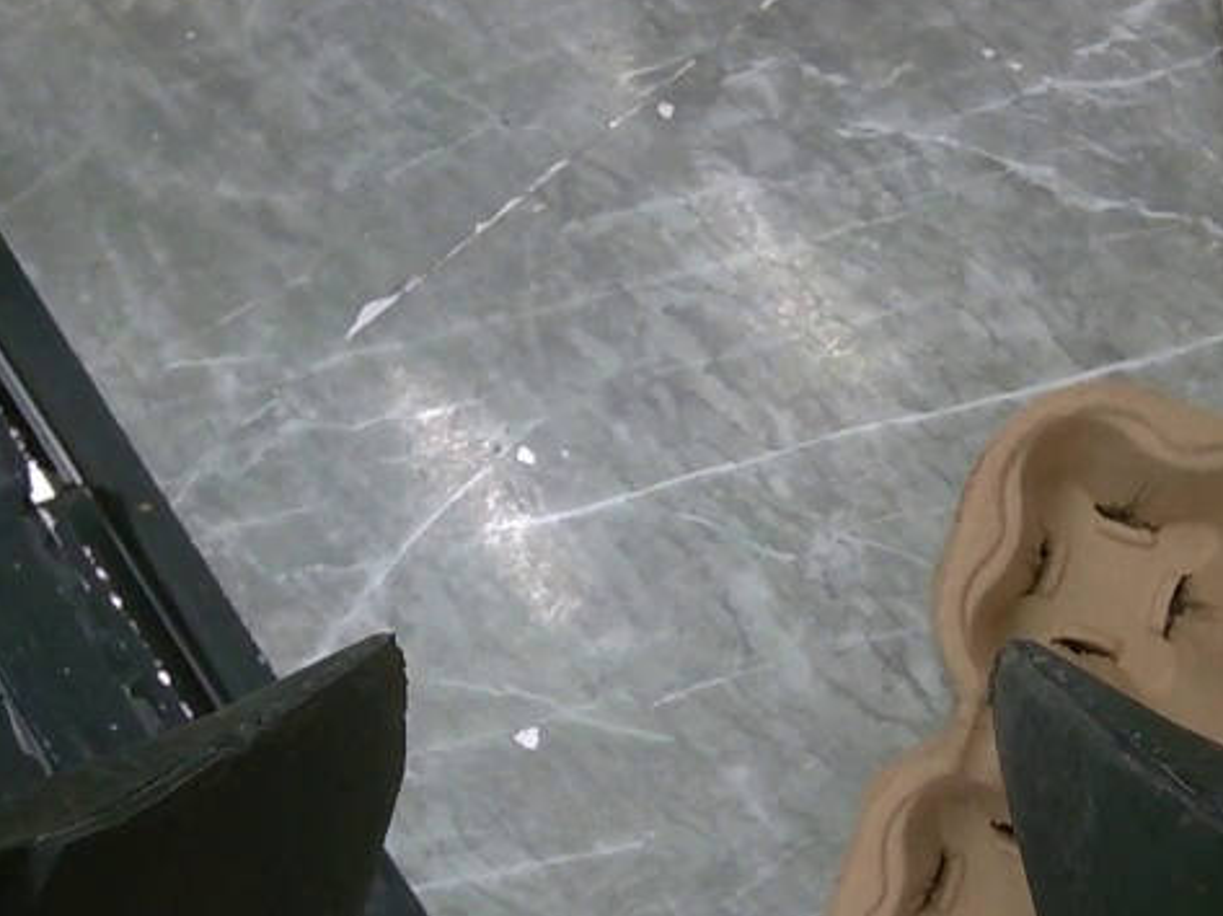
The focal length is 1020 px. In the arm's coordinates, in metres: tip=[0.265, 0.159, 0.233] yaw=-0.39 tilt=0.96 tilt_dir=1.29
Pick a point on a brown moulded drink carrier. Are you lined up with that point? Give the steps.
Brown moulded drink carrier: pixel (1131, 567)
Spot straight below the gripper: (819, 634)
Offset right in the image ≈ 0.103 m
Offset up in the image ≈ 0.022 m
Image right, in the arm's axes = (cos(yaw), sin(yaw)) = (cos(-0.39), sin(-0.39)) = (0.925, -0.380)
Image up, in the arm's axes = (-sin(yaw), cos(yaw)) = (0.380, 0.925)
Move = offset right × image right + offset up × image up = 0.103 × (0.925, -0.380) + 0.022 × (0.380, 0.925) = (0.104, -0.019) m
New position = tip + move = (0.265, 0.159) + (0.104, -0.019) = (0.369, 0.140) m
Length of the move = √(0.104² + (-0.019)²) = 0.106 m
Lined up (within 0.02 m)? 0.106 ≥ 0.02, so no
